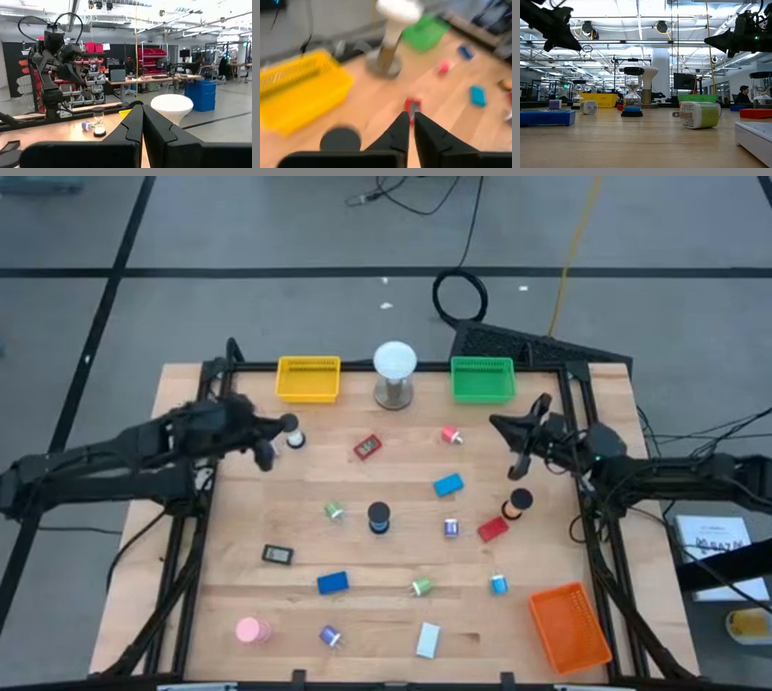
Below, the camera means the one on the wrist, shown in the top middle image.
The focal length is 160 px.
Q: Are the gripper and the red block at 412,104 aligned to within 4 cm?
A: no
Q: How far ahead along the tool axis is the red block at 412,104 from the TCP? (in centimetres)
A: about 22.6 cm
